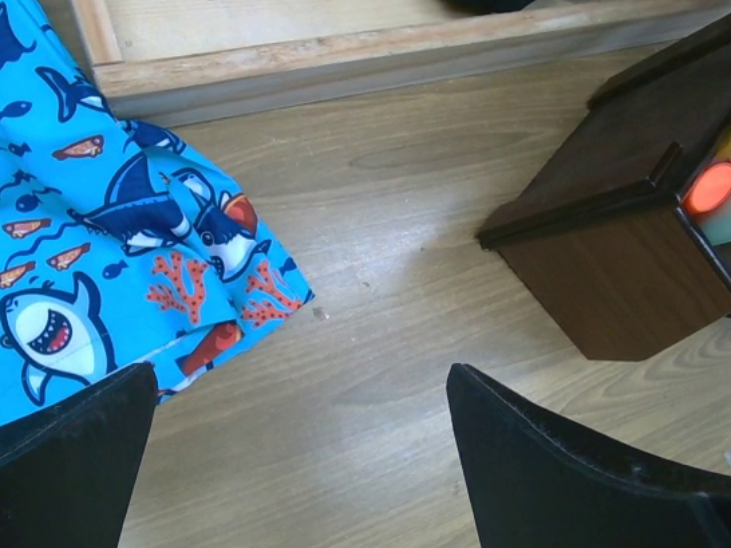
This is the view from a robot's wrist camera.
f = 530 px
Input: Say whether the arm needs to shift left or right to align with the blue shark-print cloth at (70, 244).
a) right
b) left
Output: b
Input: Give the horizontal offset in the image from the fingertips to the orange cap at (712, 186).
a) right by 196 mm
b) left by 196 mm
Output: a
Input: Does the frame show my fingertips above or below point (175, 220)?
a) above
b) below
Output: b
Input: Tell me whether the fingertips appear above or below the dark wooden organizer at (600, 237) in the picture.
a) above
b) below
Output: b
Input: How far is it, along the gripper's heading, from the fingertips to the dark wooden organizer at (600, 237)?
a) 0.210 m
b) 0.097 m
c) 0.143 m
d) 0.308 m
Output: c
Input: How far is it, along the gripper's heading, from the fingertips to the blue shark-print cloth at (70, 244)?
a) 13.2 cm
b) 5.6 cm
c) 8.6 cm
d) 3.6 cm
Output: a
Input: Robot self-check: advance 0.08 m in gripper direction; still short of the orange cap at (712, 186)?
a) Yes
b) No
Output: a
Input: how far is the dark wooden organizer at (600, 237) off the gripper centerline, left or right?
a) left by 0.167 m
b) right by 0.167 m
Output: b
